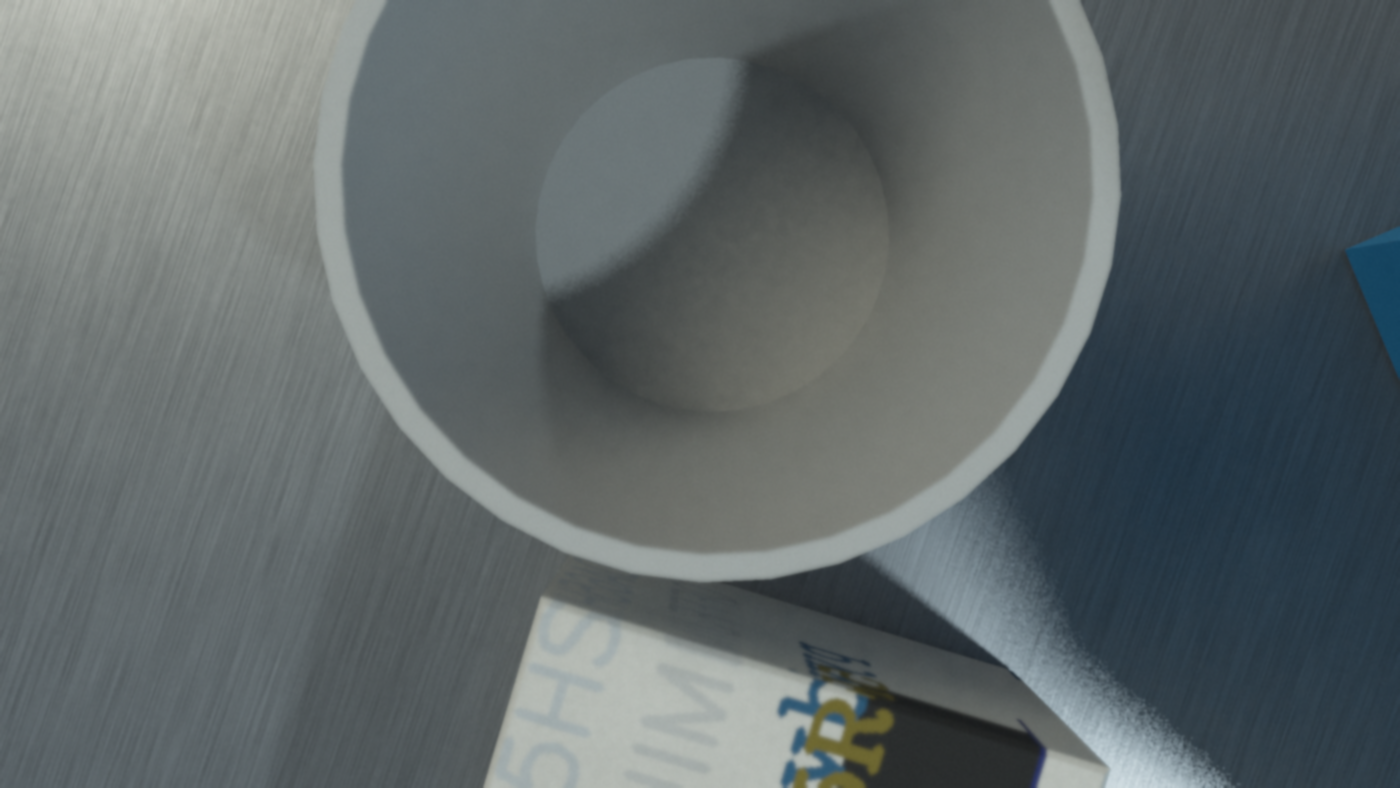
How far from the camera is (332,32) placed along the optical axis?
0.264 metres

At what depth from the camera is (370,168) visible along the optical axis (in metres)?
0.189

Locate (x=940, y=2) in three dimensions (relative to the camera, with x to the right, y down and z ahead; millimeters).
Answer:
(30, -49, 204)

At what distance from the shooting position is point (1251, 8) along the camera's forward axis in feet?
0.867

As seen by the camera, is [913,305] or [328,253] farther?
[913,305]

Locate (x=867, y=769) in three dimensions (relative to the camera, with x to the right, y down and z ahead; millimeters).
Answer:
(21, 46, 201)

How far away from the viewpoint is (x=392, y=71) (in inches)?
7.47

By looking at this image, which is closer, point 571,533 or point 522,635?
point 571,533

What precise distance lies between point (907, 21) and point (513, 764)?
0.354 feet

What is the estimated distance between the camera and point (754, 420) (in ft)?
0.822

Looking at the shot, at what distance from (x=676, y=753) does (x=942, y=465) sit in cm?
5.0

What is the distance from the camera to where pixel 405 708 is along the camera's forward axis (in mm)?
266

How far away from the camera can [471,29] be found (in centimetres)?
20.5

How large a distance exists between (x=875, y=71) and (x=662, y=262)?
4.7 cm

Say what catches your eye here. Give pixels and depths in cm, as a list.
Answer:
- cup (717,257): 26.1 cm

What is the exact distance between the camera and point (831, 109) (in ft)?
0.854

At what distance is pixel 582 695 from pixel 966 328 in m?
0.068

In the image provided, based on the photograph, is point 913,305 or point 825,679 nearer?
point 825,679
